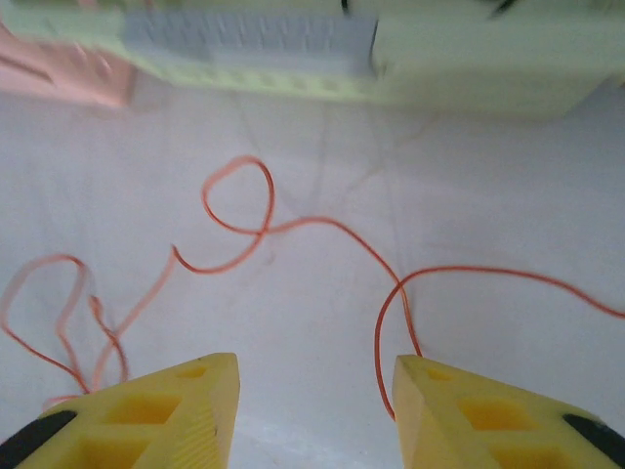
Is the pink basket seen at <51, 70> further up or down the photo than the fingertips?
up
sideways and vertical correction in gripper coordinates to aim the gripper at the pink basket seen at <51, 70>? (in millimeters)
left: 121; up: 61
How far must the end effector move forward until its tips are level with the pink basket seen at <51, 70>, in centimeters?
11.9
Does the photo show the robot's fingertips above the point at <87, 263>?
no
